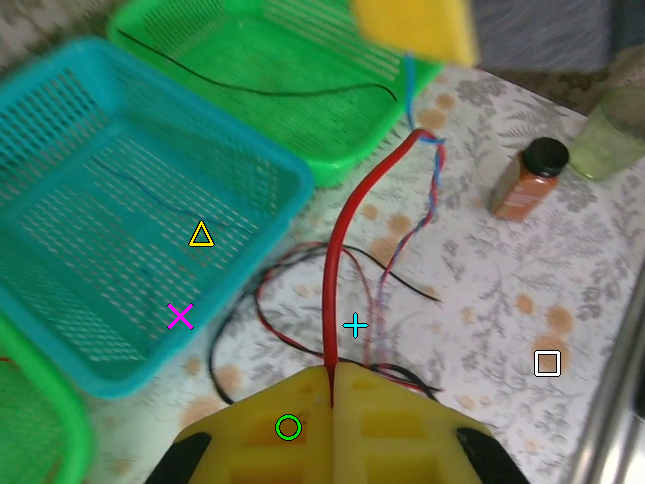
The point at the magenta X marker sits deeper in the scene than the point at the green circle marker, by thirty-four centimetres.
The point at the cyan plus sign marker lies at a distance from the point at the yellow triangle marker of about twenty-one centimetres.
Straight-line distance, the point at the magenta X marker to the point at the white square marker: thirty-nine centimetres.
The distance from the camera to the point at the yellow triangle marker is forty-six centimetres.
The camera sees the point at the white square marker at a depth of forty centimetres.
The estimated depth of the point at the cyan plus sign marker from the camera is forty-two centimetres.
